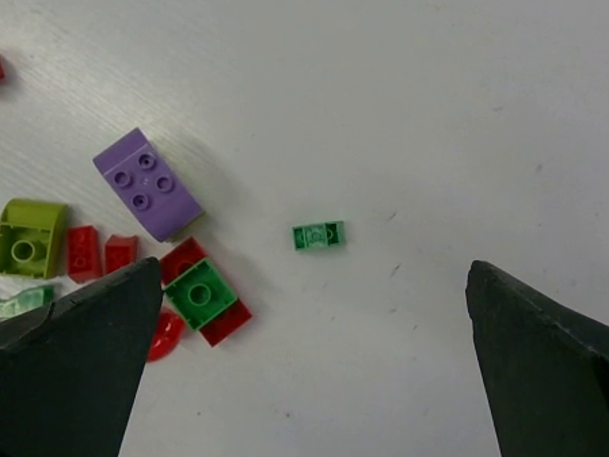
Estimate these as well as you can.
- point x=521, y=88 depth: 15.3 in.
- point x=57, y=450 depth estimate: 3.9 in.
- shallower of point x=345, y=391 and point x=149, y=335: Point x=149, y=335.
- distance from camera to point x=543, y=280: 15.2 in.
